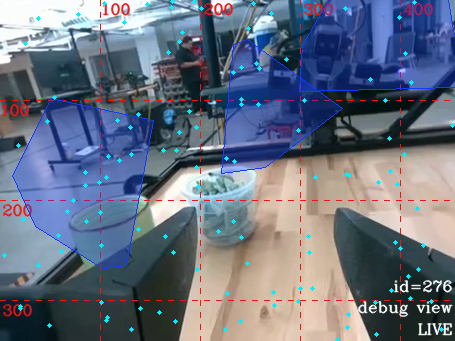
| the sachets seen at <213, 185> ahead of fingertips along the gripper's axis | 0.264 metres. |
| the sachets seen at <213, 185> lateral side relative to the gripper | Left. |
